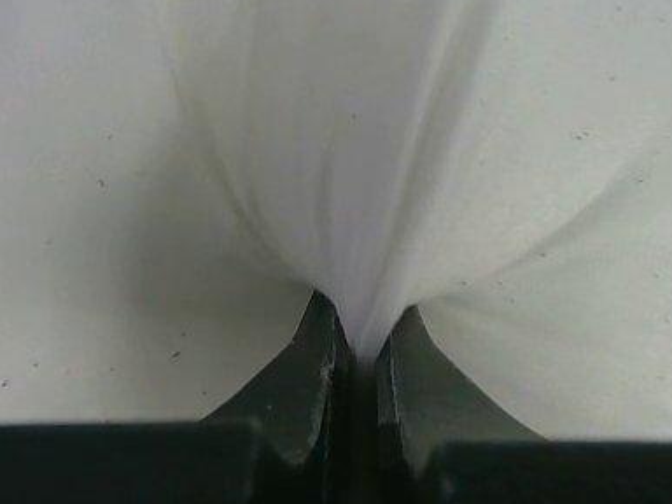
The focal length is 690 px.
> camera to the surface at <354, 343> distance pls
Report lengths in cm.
10.9 cm
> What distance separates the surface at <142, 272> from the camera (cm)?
16.5 cm
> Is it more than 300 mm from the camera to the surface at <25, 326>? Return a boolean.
false
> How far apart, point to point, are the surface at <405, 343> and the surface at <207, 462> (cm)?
7.5 cm
